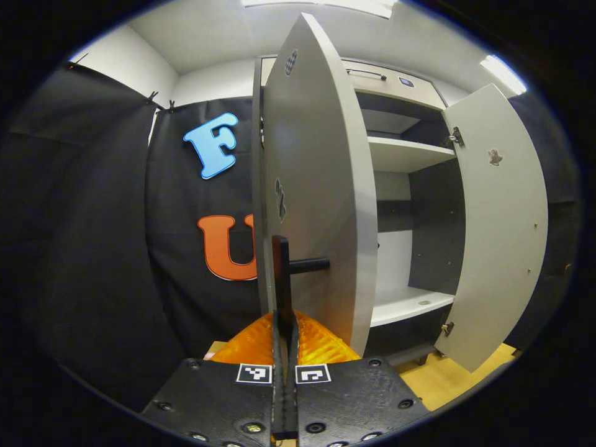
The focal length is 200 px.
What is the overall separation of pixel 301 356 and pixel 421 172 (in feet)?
2.14

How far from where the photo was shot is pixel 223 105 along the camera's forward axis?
2.308 ft

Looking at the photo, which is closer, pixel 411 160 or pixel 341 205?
pixel 341 205

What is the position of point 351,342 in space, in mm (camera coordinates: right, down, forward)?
(34, 81, 98)

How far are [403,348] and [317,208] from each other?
2.060 ft

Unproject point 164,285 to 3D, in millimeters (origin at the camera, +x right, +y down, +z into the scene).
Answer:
(-547, 289, 650)

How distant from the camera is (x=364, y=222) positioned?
3.86 inches

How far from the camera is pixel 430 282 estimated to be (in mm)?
498

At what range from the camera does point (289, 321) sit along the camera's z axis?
4.57 inches

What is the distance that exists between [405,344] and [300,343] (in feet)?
2.03

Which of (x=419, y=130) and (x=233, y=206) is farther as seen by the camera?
(x=233, y=206)

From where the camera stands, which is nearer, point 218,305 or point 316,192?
point 316,192

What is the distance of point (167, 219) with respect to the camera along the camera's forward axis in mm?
660

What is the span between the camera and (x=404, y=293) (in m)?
0.56

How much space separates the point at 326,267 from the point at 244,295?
0.70m

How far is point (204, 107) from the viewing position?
2.266 ft

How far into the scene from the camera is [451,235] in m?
0.41

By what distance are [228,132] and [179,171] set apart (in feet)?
0.89

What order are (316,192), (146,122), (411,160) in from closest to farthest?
1. (316,192)
2. (411,160)
3. (146,122)

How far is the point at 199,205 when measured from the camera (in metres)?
0.69

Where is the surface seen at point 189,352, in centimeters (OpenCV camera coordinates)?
(-51.7, 71.7, 66.1)

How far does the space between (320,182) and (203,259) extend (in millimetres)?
700

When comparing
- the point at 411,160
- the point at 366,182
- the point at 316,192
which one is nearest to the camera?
the point at 366,182
